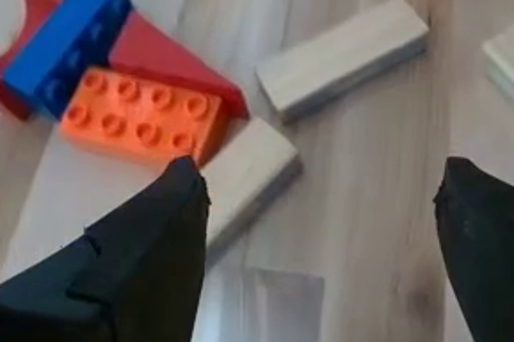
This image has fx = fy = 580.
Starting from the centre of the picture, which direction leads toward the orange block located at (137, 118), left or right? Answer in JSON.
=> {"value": "left"}
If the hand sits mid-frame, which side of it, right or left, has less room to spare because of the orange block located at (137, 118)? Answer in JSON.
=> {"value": "left"}
